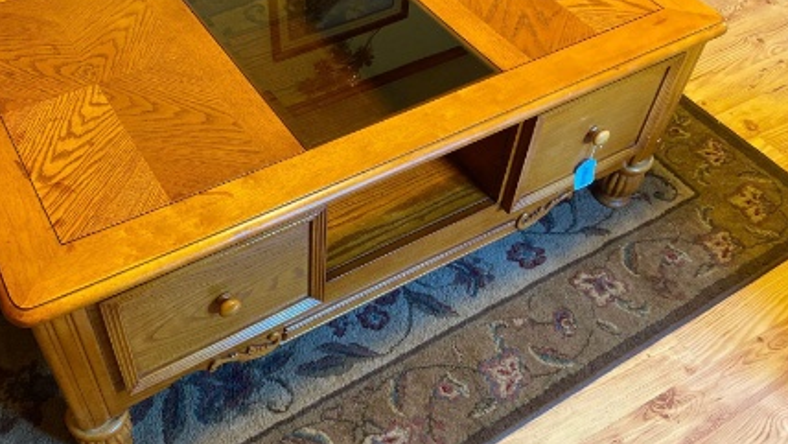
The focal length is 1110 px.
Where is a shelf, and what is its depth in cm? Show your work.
Pixel: (417, 203)
Endpoints: (326, 251), (512, 150)
Size in pixels = √((512 - 326)² + (251 - 150)²) = 212 px
Physical size ≈ 33.8 cm
Depth = focal length · physical size / size in pixels = 1110 · 33.8 / 212 = 177.0 cm
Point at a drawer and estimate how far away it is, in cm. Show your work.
Pixel: (210, 304)
Endpoints: (115, 354), (312, 253)
Size in pixels = √((312 - 115)² + (354 - 253)²) = 221 px
Physical size ≈ 30.9 cm
Depth = focal length · physical size / size in pixels = 1110 · 30.9 / 221 = 155.2 cm
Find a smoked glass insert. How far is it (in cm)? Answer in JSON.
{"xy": [323, 30], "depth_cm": 177.9}
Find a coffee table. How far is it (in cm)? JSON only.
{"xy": [289, 118], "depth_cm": 158.6}
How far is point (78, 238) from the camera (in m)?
1.418
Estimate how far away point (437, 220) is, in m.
1.749
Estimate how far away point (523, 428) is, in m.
1.717
